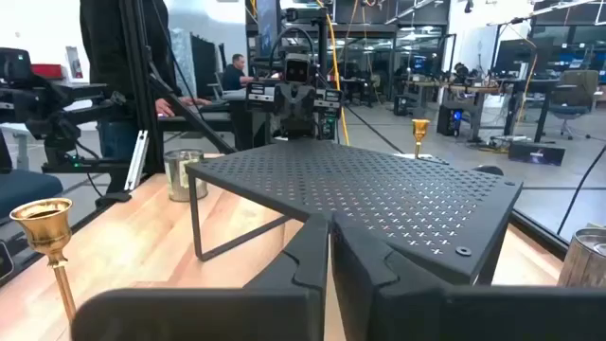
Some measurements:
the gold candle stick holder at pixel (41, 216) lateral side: Left.
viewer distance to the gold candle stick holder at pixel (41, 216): 20 cm.
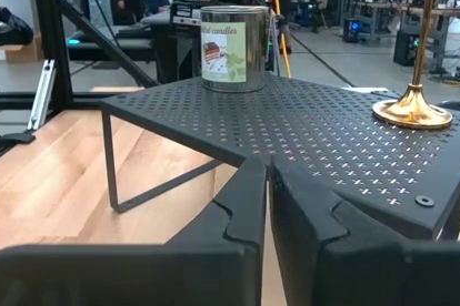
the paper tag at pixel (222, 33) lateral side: Left.
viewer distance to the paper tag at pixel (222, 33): 39 cm.
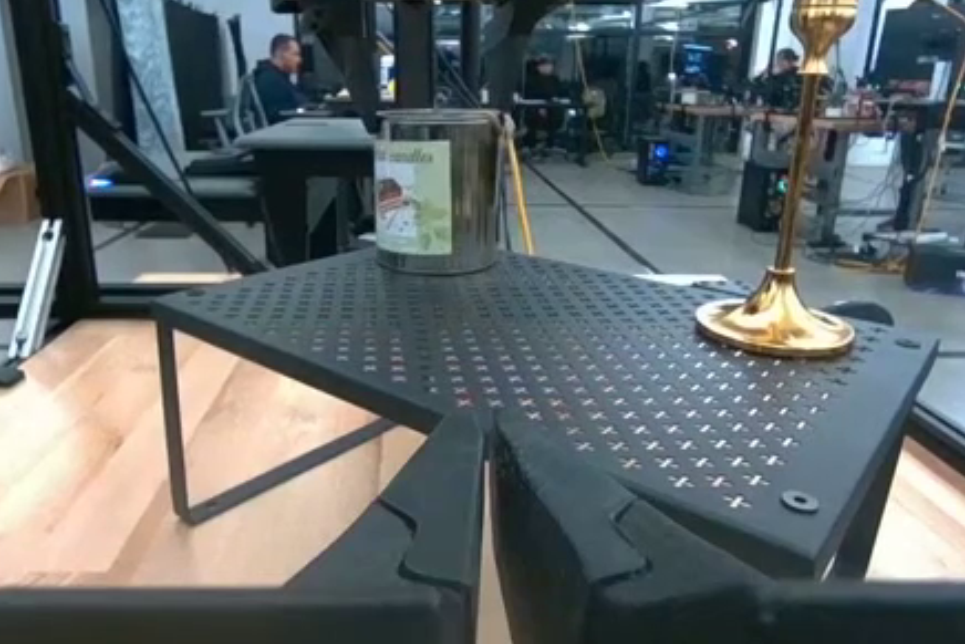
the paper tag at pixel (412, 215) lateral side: Left.
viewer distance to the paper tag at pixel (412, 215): 40 cm.
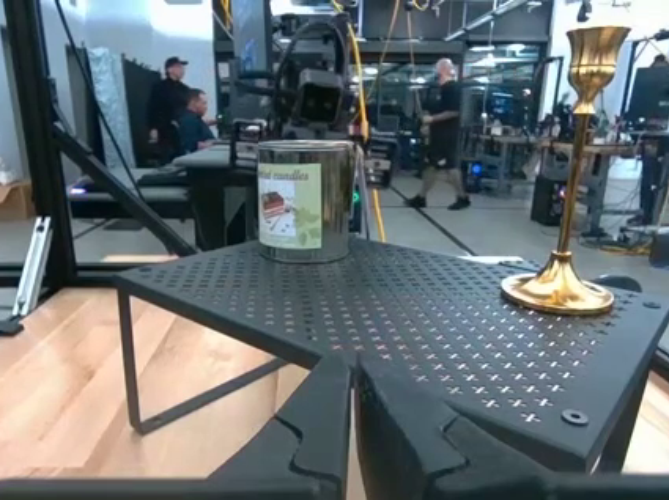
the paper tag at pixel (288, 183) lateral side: Left.
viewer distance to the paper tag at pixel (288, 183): 39 cm.
